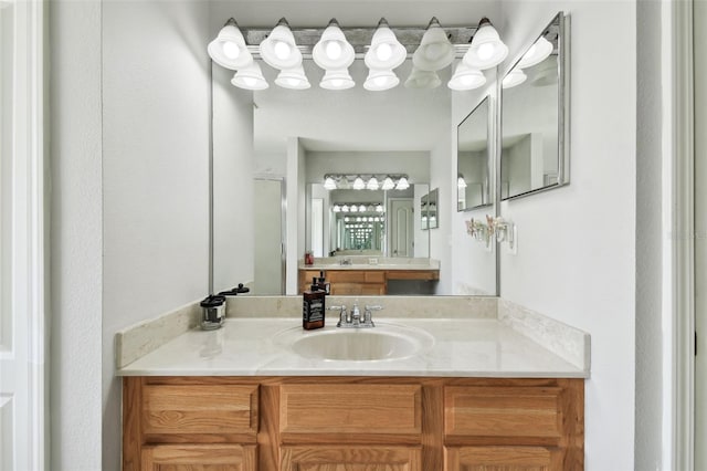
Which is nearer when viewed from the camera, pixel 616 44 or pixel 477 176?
pixel 616 44

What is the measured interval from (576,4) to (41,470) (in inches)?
79.1

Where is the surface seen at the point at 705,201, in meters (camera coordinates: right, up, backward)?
(0.76, 0.07, -0.70)

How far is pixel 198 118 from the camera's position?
4.58ft

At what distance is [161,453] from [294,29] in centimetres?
171

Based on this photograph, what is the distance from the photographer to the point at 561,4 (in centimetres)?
103

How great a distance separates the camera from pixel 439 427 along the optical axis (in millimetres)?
941

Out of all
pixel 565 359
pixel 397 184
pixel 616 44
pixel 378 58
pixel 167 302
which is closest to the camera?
pixel 616 44

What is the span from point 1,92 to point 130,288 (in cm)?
62

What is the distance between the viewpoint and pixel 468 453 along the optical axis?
93cm

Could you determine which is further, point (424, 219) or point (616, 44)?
point (424, 219)

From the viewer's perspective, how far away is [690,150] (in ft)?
2.33

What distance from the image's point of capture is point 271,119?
1.58 meters

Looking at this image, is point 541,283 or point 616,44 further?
point 541,283

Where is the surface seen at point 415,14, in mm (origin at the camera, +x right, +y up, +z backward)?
(291, 1027, -1514)

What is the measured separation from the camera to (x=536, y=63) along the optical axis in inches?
45.0

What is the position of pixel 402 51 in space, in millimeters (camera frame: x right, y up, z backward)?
(209, 782, -1381)

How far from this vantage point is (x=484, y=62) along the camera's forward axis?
1.38 m

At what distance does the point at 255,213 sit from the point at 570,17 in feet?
4.61

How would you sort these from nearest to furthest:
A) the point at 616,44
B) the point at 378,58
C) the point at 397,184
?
the point at 616,44 < the point at 378,58 < the point at 397,184

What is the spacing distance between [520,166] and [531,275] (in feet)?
1.40

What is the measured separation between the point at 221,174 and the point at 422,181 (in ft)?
3.20

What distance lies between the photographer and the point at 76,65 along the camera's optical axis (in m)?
0.89
